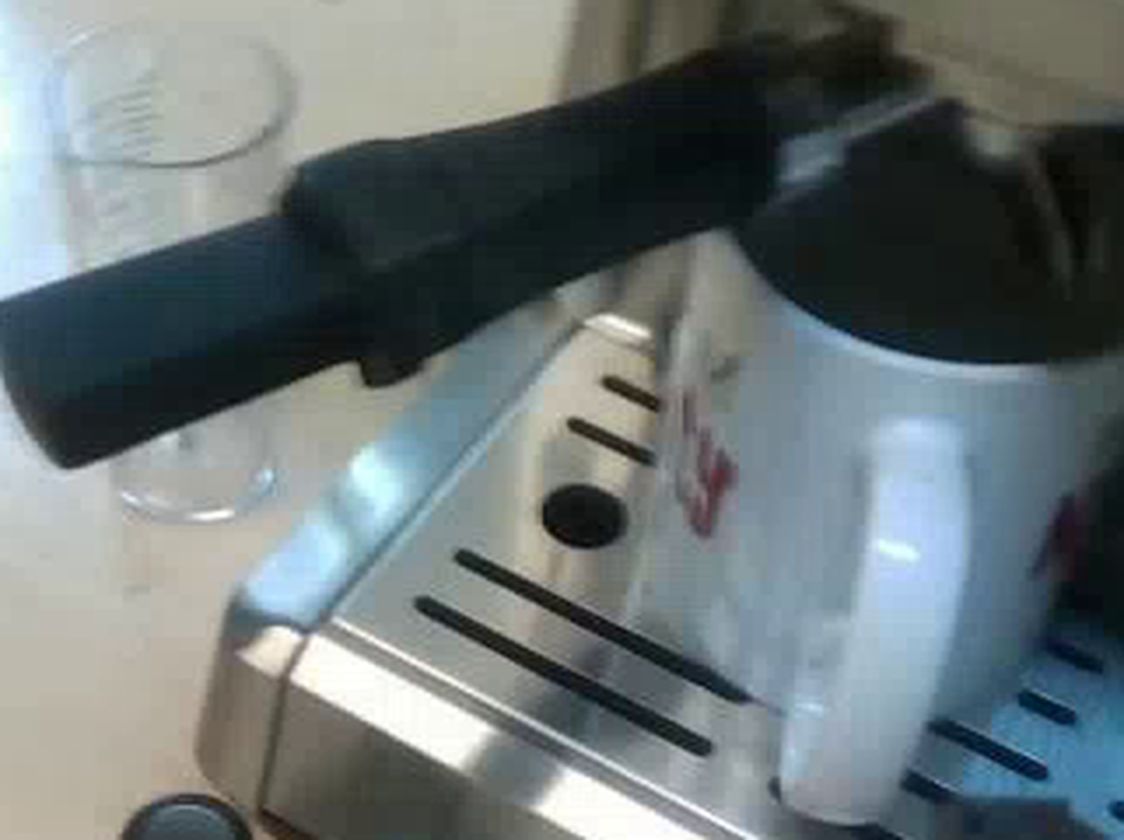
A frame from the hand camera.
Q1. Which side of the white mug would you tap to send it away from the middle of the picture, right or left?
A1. left

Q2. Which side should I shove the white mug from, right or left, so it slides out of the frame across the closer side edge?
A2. left

